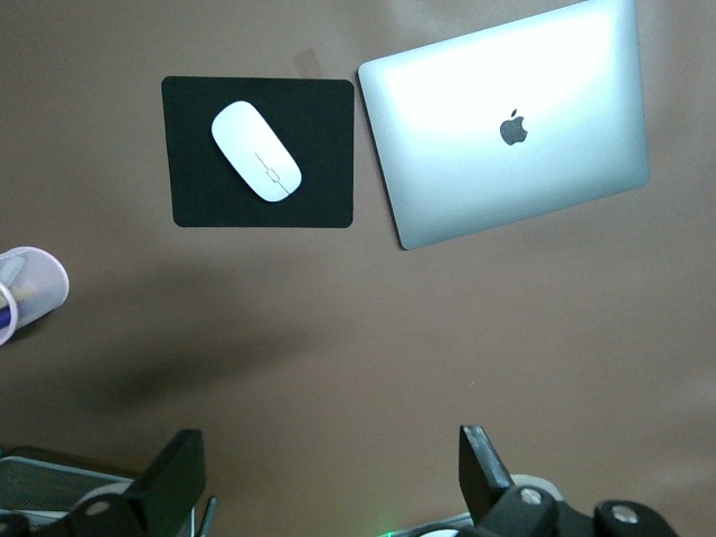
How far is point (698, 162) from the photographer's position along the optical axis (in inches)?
20.07

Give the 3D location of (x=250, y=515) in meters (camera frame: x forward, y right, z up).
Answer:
(0.614, -0.159, -0.345)

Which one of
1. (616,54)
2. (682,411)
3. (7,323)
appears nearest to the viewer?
(7,323)

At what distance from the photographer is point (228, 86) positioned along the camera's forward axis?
46.1cm

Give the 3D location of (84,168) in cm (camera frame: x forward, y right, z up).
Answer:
(47.6, -30.7, 11.6)

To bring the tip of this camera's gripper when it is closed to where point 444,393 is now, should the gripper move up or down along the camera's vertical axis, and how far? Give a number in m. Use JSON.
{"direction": "down", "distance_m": 0.097}

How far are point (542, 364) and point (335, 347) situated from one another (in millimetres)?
275

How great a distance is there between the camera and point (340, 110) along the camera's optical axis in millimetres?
473

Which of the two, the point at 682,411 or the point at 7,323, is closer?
the point at 7,323

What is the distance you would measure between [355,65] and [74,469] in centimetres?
59.3

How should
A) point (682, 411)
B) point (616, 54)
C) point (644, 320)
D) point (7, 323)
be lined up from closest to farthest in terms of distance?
point (7, 323), point (616, 54), point (644, 320), point (682, 411)

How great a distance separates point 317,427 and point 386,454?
10.5 centimetres

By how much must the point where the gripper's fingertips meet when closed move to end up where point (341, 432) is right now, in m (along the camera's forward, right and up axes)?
(0.420, -0.016, -0.153)

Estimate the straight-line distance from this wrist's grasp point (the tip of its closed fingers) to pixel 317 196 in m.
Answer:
0.367

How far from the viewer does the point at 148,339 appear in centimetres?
53.4

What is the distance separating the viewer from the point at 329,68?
46.1cm

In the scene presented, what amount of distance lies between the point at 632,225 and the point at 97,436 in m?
0.734

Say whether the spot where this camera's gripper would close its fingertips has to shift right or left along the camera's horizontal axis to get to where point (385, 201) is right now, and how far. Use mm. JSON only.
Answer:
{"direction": "right", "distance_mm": 38}

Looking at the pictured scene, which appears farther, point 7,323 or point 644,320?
point 644,320

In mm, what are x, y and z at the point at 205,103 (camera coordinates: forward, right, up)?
(464, -168, 183)

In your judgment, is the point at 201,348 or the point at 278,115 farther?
the point at 201,348

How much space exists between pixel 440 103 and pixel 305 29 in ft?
0.529

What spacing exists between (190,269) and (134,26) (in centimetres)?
26.1

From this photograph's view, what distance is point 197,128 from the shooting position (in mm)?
470

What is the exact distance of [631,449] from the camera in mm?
617

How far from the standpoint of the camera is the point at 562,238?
0.526m

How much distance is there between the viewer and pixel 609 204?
1.697 ft
